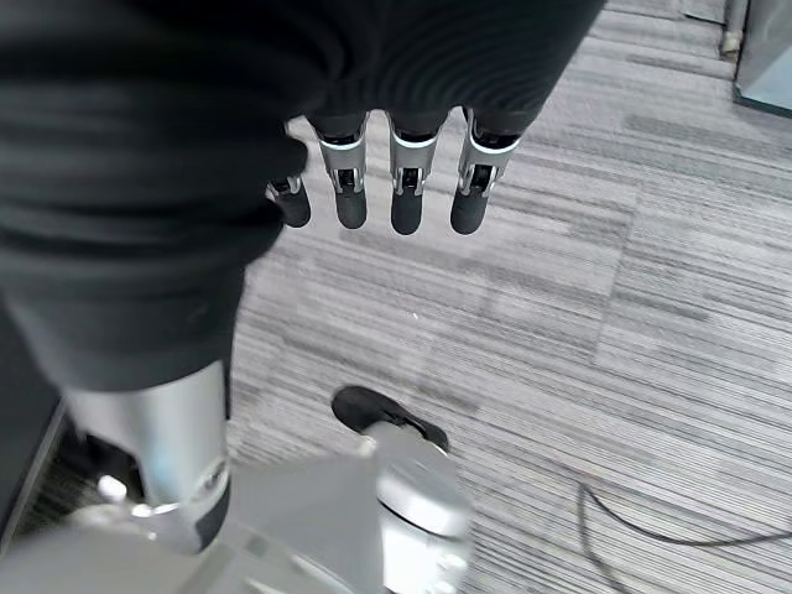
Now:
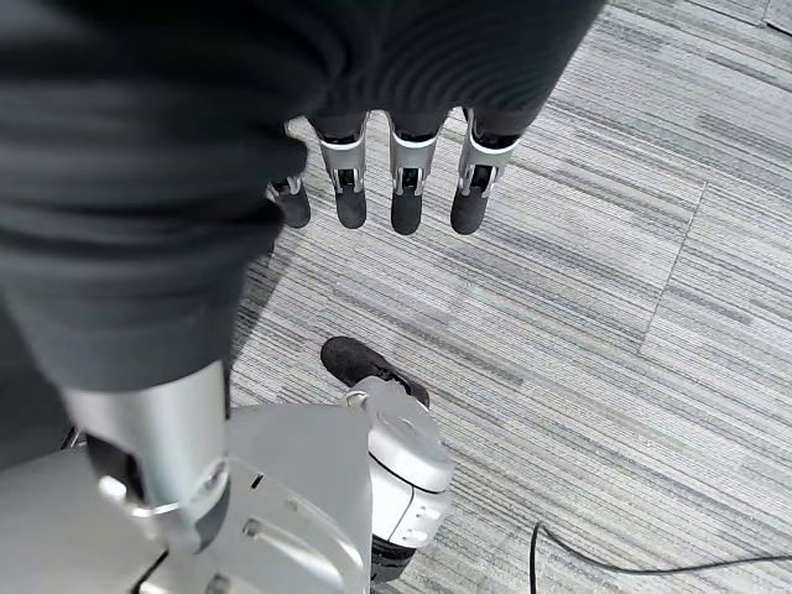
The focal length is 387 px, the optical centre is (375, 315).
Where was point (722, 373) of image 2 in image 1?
[682, 374]
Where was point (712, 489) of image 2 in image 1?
[688, 500]
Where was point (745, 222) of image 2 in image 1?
[687, 216]
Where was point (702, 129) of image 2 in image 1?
[629, 130]
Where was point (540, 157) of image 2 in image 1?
hidden
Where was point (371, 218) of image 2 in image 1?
[315, 263]
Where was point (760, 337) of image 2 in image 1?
[719, 332]
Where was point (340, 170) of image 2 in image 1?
on the gripper
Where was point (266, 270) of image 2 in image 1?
hidden
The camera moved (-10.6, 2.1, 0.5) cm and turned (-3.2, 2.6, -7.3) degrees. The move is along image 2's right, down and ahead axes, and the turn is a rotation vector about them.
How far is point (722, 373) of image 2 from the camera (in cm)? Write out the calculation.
Match in image 1: (682, 374)
Lens distortion: small
Corrected for the turn = (682, 374) rotated by (3.2, -2.6, 7.3) degrees = (644, 386)
Parallax in x = 644 - 722 = -78 px
Pixels from centre = 644 - 375 = 269 px
Depth = (focal length * move right - pixels from centre * move ahead) / parallax = (387 * (-10.6) - 269 * 0.5) / (-78) = (-4102.2 - 134.5) / (-78) = -4236.7 / (-78) = 54.3 cm
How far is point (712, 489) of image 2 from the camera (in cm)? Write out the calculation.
Match in image 1: (688, 500)
Lens distortion: small
Corrected for the turn = (688, 500) rotated by (3.2, -2.6, 7.3) degrees = (629, 503)
Parallax in x = 629 - 712 = -83 px
Pixels from centre = 629 - 375 = 254 px
Depth = (focal length * move right - pixels from centre * move ahead) / parallax = (387 * (-10.6) - 254 * 0.5) / (-83) = (-4102.2 - 127) / (-83) = -4229.2 / (-83) = 51.0 cm
